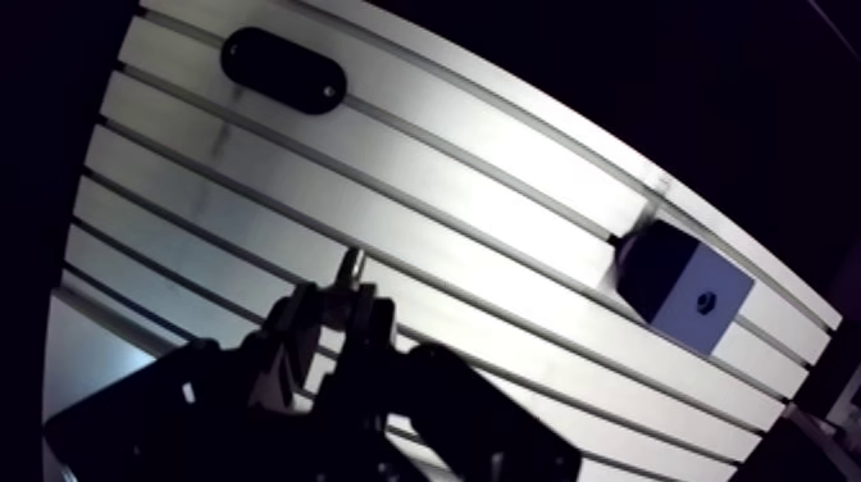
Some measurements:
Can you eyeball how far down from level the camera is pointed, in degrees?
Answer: 74
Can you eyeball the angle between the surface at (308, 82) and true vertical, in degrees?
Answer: 87
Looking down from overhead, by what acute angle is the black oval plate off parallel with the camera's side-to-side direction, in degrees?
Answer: 28
